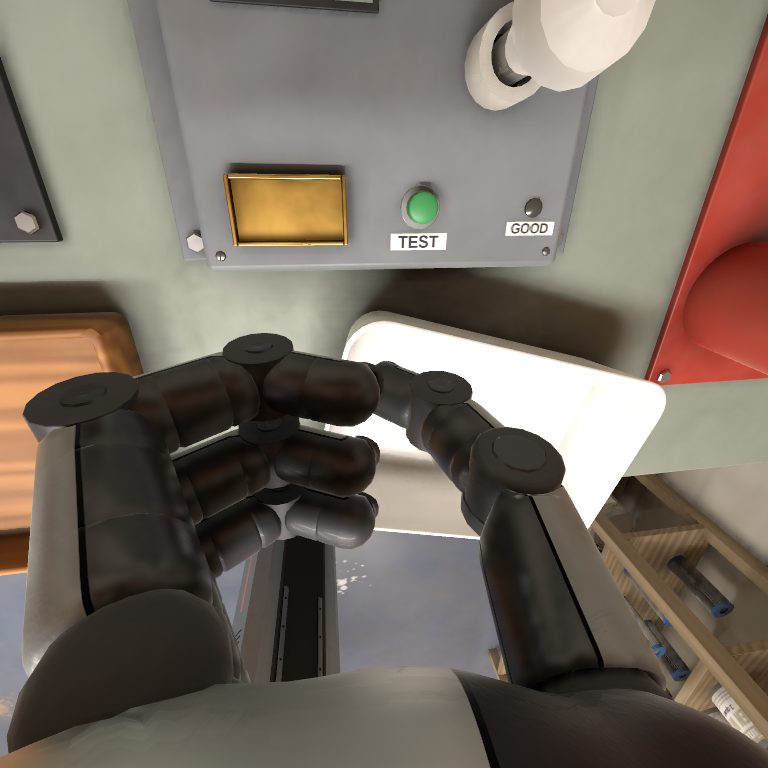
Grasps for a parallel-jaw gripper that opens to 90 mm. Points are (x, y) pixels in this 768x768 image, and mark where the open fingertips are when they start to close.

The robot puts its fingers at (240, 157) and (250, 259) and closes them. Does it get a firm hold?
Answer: Yes

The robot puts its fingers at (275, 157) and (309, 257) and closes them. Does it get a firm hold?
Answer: Yes

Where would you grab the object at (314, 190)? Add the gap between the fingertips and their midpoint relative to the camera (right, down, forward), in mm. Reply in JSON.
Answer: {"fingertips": [[285, 156], [294, 260]], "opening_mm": 67, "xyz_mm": [-67, -122, 268]}

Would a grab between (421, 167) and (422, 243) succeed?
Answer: Yes

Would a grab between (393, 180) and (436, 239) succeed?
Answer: Yes

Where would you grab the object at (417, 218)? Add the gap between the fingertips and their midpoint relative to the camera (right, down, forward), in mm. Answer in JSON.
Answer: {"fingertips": [[416, 238], [423, 174]], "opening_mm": 43, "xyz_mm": [27, -130, 280]}

